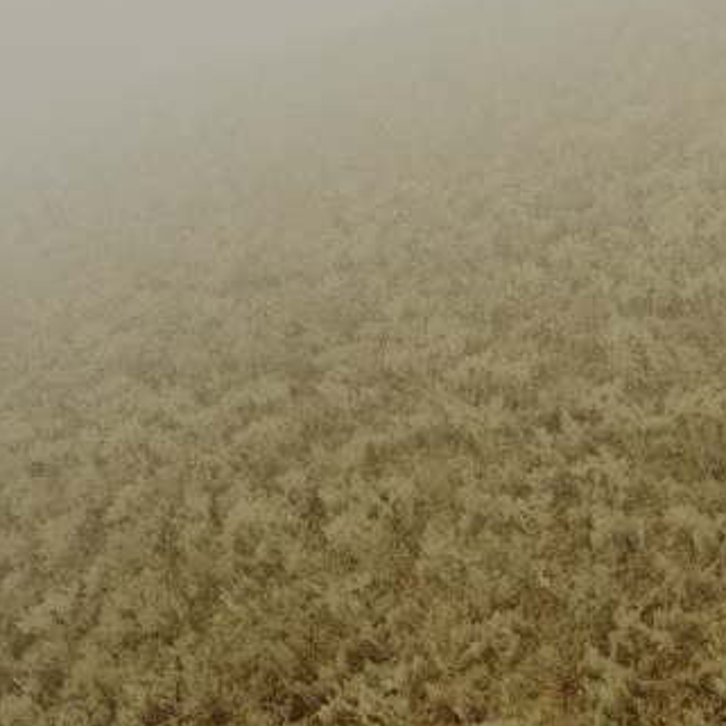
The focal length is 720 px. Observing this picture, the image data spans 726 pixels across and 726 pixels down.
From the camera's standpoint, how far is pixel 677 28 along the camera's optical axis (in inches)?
587

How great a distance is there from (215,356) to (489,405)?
5081mm

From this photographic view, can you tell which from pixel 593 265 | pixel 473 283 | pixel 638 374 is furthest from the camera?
pixel 473 283

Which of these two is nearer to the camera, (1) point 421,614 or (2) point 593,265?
(1) point 421,614

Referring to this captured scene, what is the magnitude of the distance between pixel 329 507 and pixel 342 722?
2174 mm

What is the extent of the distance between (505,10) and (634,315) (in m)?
18.9

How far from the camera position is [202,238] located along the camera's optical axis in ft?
51.7

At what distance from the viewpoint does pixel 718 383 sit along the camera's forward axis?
18.7 feet

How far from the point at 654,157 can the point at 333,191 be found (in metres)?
5.87

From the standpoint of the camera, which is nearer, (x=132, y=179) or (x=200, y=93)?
(x=132, y=179)

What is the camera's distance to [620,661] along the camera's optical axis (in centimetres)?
502

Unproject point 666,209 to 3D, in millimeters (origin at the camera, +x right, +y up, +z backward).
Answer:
(4061, 2062, -9242)

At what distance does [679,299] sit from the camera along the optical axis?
785 cm

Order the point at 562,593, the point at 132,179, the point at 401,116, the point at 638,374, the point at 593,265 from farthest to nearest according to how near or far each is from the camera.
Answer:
the point at 132,179 > the point at 401,116 > the point at 593,265 > the point at 638,374 > the point at 562,593

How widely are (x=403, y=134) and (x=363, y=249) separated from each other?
598 cm

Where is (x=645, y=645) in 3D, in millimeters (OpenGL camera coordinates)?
(2013, -1992, -5033)

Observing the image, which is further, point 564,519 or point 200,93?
point 200,93

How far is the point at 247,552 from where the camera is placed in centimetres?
732

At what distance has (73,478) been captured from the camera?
9431 mm

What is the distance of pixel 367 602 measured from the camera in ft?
20.9

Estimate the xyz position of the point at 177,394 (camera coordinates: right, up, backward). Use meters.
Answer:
(-2.42, -0.40, -9.94)

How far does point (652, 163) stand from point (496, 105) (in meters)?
5.21

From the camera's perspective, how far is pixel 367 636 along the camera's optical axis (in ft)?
18.6
